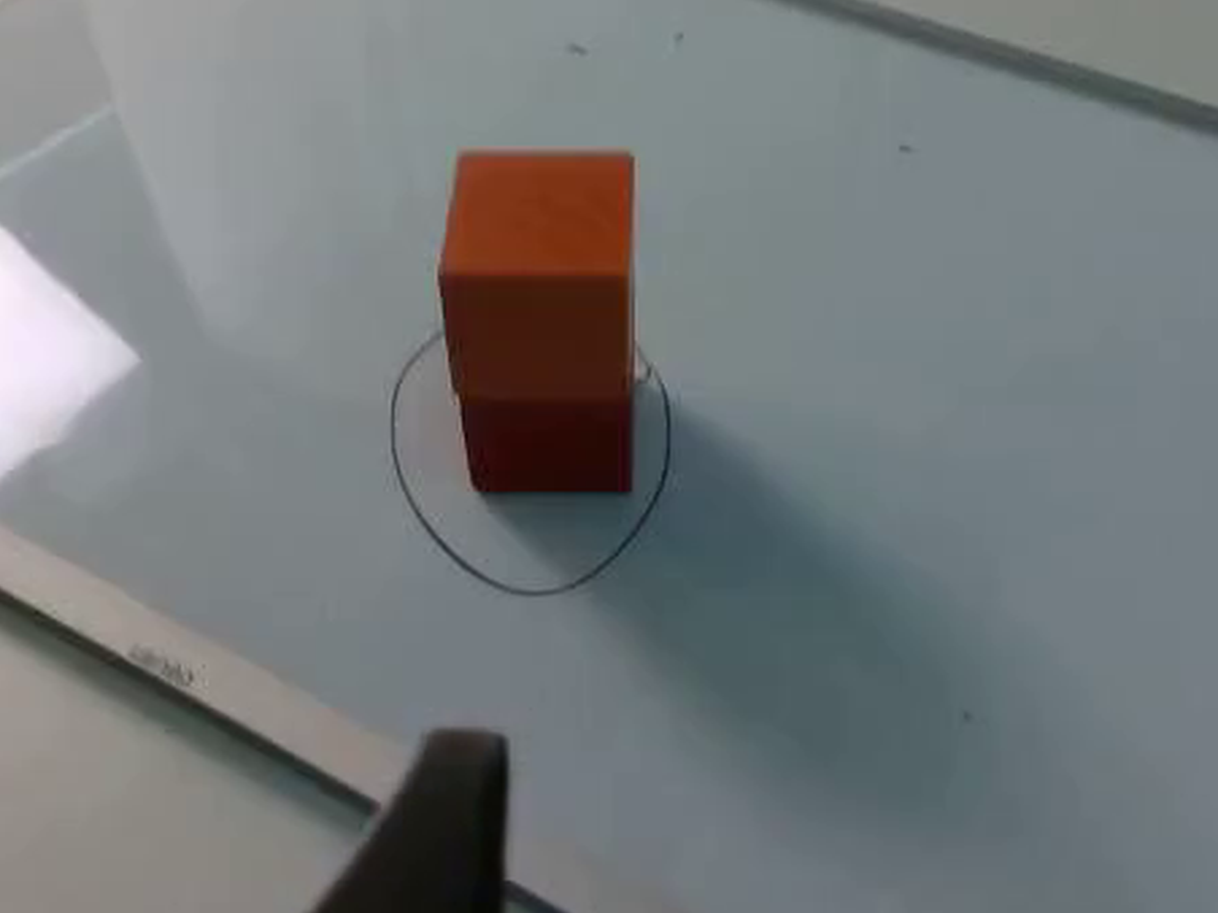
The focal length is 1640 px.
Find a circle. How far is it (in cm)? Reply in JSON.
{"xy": [530, 544], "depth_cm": 48.0}
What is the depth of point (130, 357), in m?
0.539
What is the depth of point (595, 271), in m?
0.413
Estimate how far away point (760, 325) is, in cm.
53.8
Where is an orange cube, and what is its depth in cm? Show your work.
Pixel: (536, 287)
Endpoints: (536, 155), (536, 401)
Apparent size = 401 − 155 = 246 px
Actual size ≈ 6.7 cm
Distance = focal length × actual size / apparent size = 1640 × 6.7 / 246 = 44.7 cm
